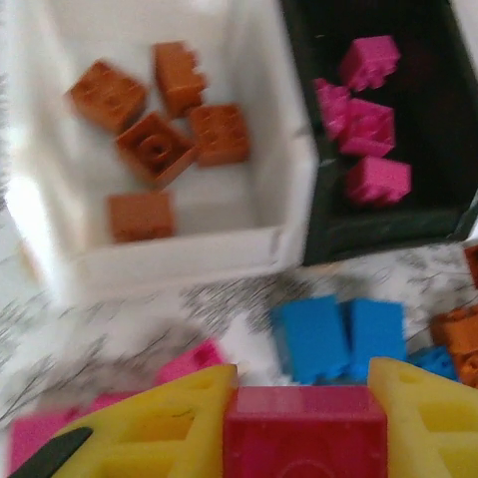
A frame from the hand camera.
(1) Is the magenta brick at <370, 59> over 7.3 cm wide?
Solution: Nope
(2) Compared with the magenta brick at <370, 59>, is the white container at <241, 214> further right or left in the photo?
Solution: Left
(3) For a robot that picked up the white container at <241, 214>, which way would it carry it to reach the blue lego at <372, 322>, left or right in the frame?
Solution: Right
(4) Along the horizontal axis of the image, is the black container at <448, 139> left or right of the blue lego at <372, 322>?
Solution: Right
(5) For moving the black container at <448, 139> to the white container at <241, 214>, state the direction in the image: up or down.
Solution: Down
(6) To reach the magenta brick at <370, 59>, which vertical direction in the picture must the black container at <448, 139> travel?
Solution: Up
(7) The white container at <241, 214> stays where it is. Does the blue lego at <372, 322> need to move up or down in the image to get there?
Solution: Up
